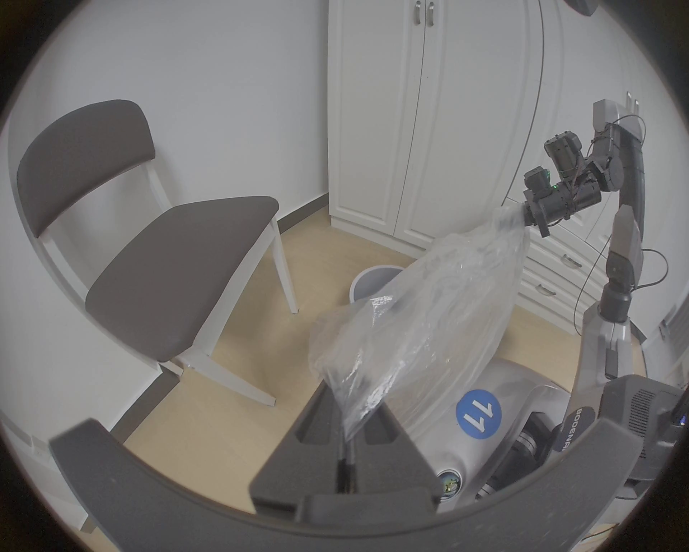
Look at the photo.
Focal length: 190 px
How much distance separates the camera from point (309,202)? It's roughly 1154 mm from the lens.
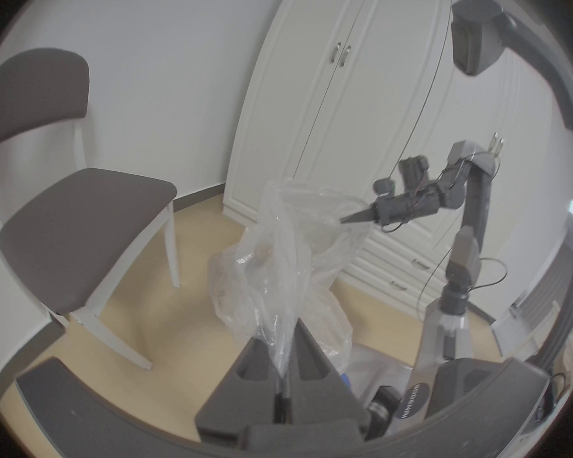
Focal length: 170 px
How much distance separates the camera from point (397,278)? It's roughly 797 mm from the lens.
